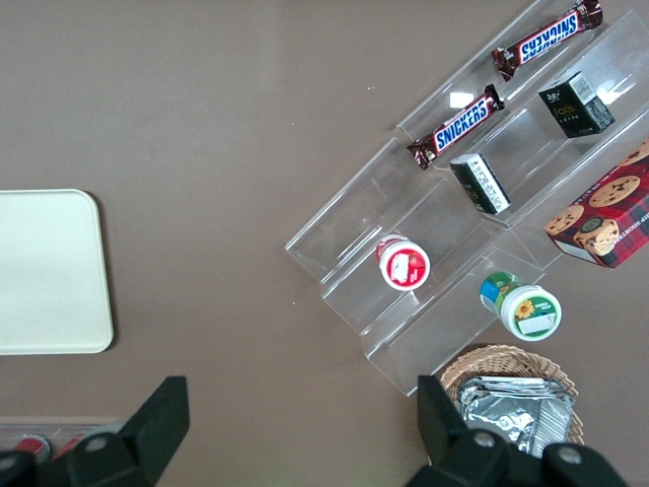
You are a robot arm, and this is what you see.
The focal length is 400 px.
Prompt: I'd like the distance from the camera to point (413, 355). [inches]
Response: 21.4 inches

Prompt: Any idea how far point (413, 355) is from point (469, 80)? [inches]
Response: 15.4 inches

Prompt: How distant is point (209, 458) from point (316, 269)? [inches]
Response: 14.5 inches

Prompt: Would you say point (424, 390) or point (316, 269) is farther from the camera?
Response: Point (316, 269)

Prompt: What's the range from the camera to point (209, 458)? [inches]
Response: 26.5 inches

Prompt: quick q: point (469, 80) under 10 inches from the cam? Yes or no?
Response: No

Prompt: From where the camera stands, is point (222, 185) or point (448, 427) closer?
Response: Point (448, 427)

